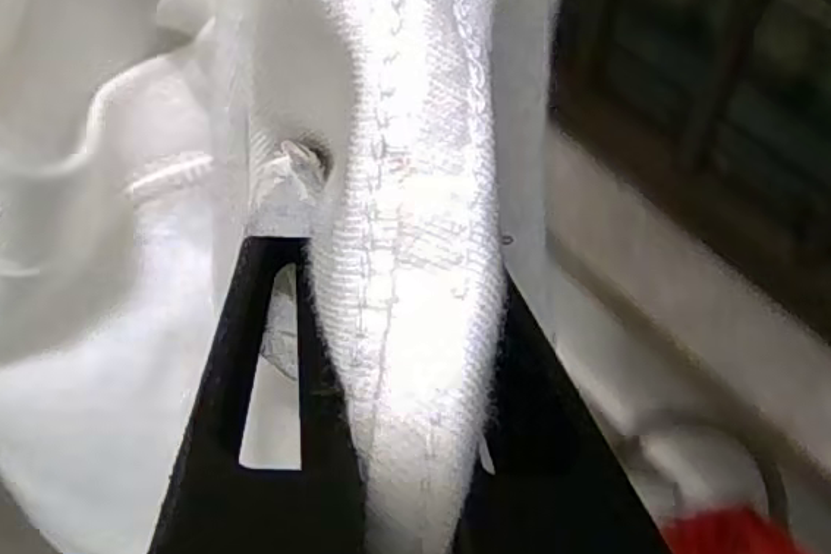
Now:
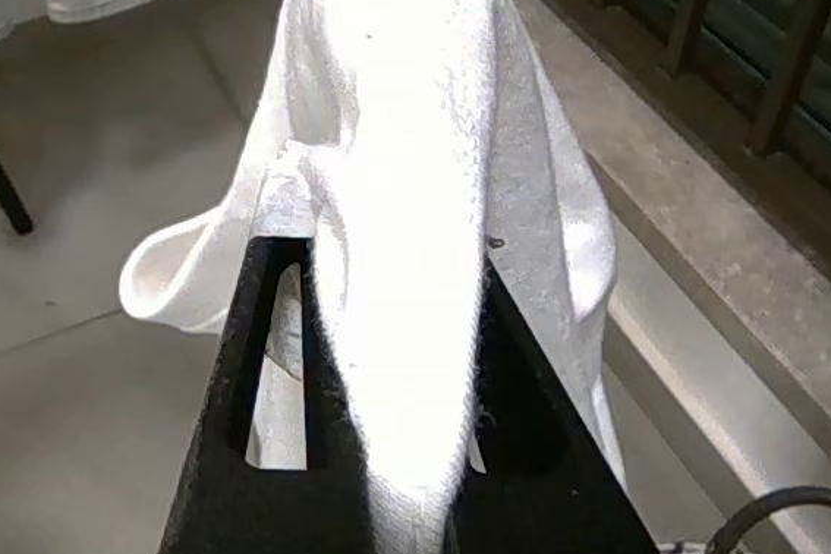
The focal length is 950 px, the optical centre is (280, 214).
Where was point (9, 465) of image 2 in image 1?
out of view
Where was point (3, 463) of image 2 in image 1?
out of view
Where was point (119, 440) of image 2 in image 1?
out of view
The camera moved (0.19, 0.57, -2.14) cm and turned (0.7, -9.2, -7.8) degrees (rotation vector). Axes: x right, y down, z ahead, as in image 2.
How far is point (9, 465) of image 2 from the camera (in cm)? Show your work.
In image 1: out of view, so can't triangulate
Depth by eye: about 102.9 cm
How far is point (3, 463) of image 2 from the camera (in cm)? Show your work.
In image 1: out of view, so can't triangulate
Depth by eye: about 103.0 cm
